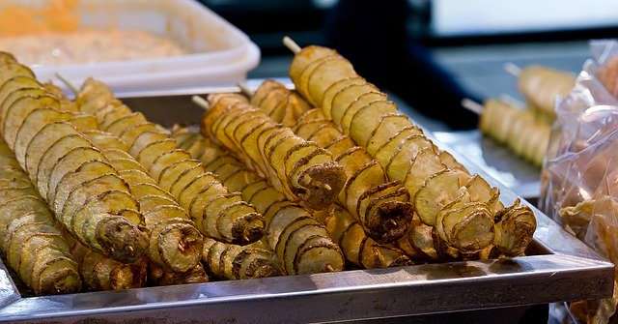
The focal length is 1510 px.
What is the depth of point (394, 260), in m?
1.136
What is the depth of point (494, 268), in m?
1.115
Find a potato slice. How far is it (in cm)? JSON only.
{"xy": [54, 159], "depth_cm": 114.7}
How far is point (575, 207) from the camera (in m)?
1.273
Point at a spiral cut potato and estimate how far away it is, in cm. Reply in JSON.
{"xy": [400, 151], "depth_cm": 116.7}
